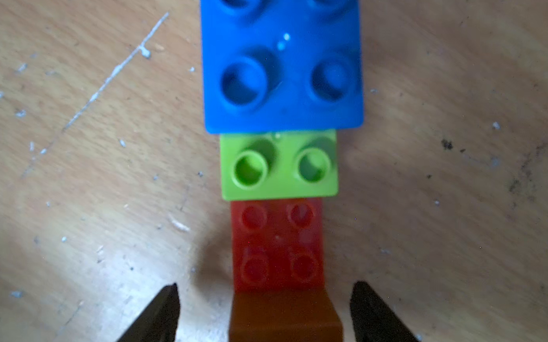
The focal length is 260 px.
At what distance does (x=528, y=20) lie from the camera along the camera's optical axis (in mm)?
116

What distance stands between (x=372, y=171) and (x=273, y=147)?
0.196ft

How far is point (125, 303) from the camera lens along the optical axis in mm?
109

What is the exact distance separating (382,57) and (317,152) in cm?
6.7

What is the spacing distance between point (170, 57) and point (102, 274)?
0.289 ft

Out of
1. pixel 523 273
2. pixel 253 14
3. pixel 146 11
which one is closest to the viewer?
pixel 253 14

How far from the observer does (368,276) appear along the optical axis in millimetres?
118

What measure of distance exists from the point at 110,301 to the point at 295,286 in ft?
0.254

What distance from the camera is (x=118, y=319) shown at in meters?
0.109

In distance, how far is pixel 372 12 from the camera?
11.0cm

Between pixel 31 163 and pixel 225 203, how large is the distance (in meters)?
0.081

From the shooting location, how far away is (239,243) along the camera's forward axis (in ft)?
0.290

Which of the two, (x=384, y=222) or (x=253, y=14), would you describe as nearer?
(x=253, y=14)

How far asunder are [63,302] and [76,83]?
3.32 inches

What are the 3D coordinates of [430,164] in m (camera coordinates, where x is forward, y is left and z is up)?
(0.117, -0.066, 0.003)

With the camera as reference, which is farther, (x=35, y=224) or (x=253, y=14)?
(x=35, y=224)

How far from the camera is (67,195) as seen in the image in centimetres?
10.4

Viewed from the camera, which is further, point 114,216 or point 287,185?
point 114,216

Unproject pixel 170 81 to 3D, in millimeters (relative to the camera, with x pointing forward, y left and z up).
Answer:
(104, 43, 35)

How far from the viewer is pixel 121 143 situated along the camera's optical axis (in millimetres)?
104

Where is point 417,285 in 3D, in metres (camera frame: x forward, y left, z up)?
(0.120, -0.060, -0.044)

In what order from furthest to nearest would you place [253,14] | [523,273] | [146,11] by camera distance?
[523,273] > [146,11] > [253,14]

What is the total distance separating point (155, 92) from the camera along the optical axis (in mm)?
104
